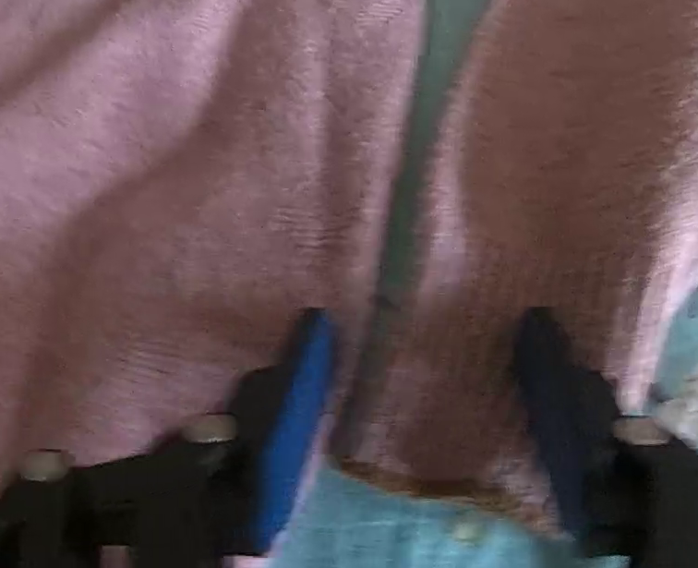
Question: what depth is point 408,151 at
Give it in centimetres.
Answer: 16.0 centimetres.

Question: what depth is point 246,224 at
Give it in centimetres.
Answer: 15.2 centimetres.

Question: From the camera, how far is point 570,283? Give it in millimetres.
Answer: 124 millimetres.

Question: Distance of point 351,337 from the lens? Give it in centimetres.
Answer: 13.4 centimetres.

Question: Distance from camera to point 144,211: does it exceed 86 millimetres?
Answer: Yes.

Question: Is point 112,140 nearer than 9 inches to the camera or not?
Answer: Yes.

